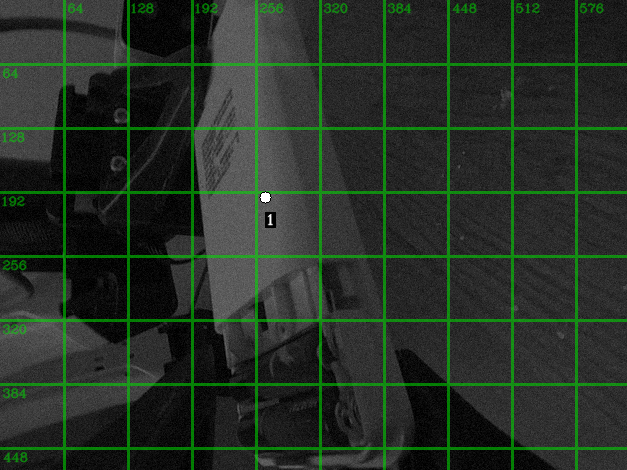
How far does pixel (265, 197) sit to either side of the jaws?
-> Left: 1.2 cm.
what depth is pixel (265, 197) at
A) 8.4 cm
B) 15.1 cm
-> A
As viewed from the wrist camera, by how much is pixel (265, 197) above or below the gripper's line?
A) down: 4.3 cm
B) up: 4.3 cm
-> B
